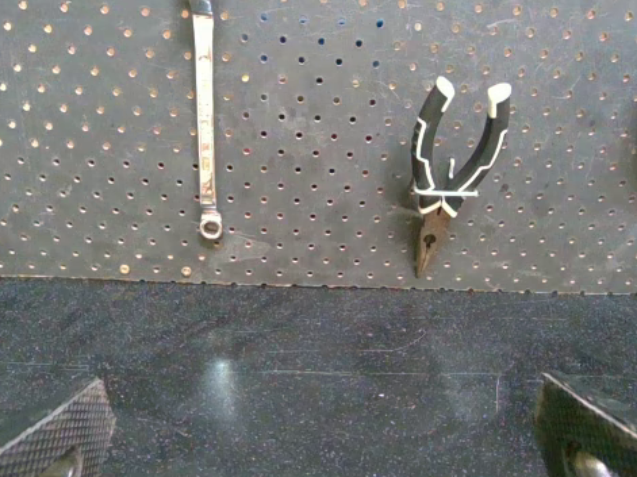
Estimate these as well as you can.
From the lens, the surface at [367, 166] is about 13.5 in away.
A straight line from the surface at [533, 380] to the surface at [221, 29] would be 12.8 in long.
From the viewpoint of this photo, the surface at [533, 380] is 12.2 in away.
